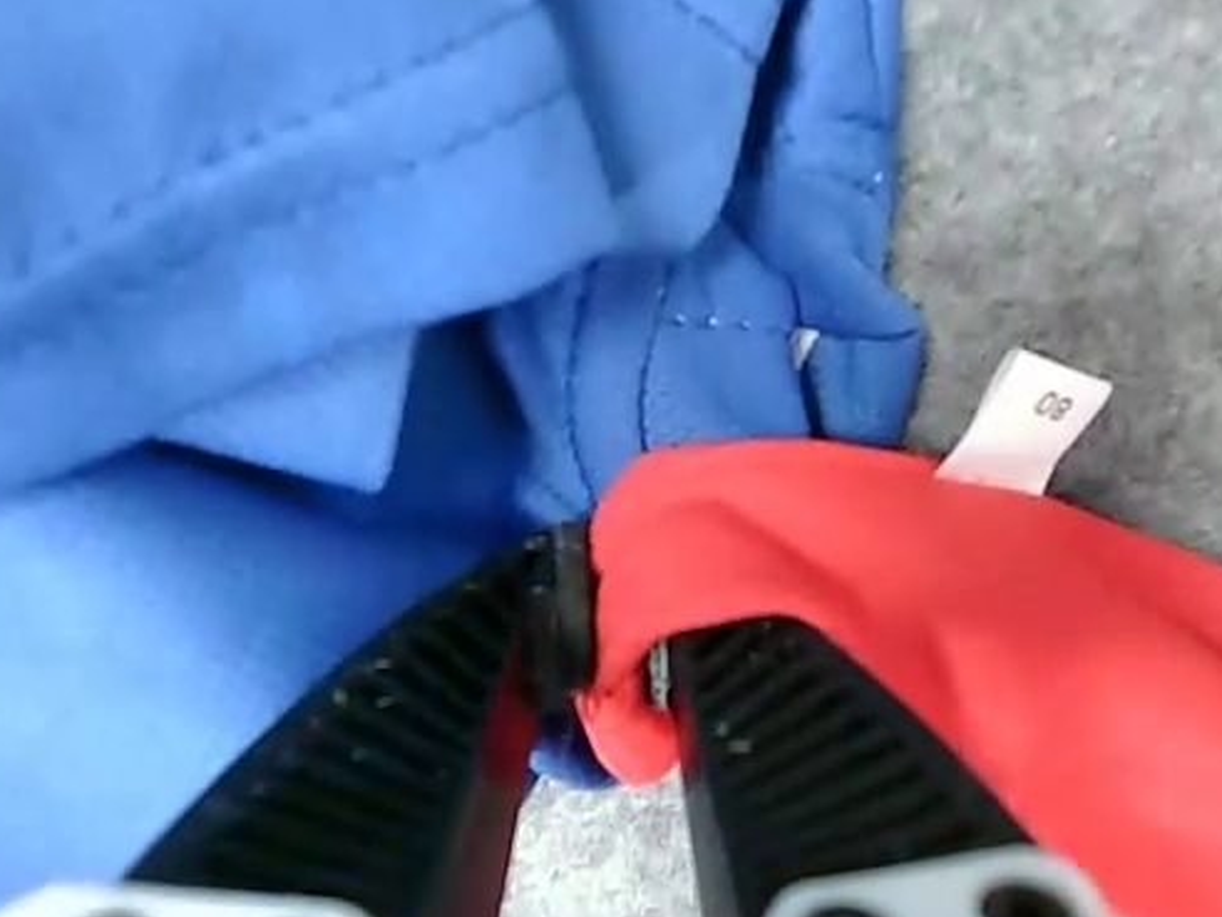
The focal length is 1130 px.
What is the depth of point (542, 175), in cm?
8.3
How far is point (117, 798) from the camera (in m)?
0.087
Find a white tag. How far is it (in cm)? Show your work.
Position in the image: (1036, 408)
Edges: (993, 483), (1063, 365)
Span in pixels = √((1063 − 993)² + (483 − 365)²) = 137 px
Physical span ≈ 1.6 cm
Depth = focal length × physical span / span in pixels = 1130 × 1.6 / 137 = 13.2 cm
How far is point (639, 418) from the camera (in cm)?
11.8
